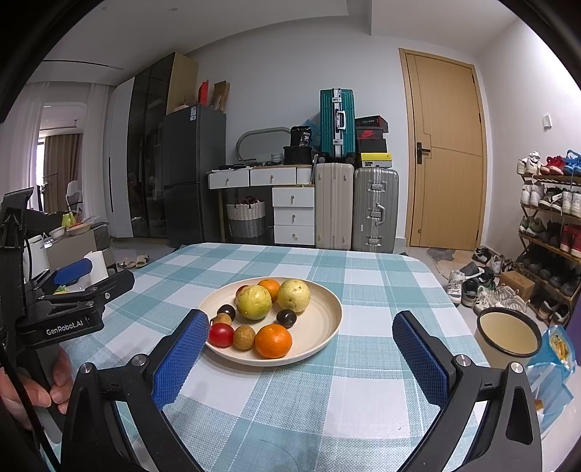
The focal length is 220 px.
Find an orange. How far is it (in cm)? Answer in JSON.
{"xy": [273, 341], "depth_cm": 21.9}
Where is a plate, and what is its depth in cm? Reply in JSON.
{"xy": [315, 326], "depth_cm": 28.2}
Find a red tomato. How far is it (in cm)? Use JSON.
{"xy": [220, 336], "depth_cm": 22.9}
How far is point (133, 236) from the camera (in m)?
2.373
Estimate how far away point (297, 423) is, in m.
0.150
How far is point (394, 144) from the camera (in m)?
1.834
